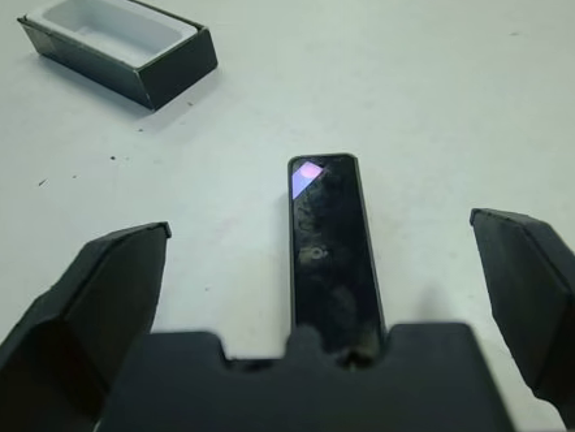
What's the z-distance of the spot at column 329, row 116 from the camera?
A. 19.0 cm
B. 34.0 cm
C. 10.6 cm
A
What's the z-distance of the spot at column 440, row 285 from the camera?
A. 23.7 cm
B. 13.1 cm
B
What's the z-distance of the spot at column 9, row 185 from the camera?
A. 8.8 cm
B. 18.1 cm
B
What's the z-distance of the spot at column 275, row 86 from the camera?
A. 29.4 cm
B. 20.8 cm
B
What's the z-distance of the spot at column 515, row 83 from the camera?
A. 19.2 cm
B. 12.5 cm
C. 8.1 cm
A
